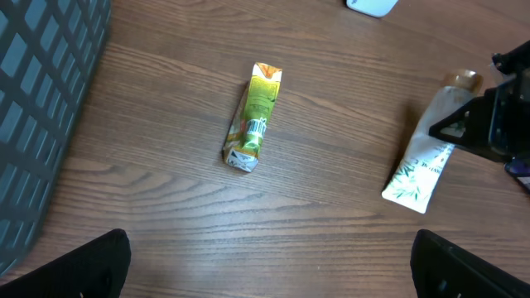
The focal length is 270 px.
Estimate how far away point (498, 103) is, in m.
0.290
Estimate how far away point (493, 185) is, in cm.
46.8
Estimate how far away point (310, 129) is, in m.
0.401
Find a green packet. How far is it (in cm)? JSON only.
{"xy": [242, 149], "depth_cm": 31.0}
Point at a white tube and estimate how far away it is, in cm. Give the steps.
Pixel: (409, 189)
Opposite edges: (402, 204), (462, 70)
Apparent size = sqrt((462 - 402)^2 + (204 - 70)^2) = 147 px
Real size: about 20.6 cm
Depth = focal length * real size / apparent size = 270 * 20.6 / 147 = 37.8 cm
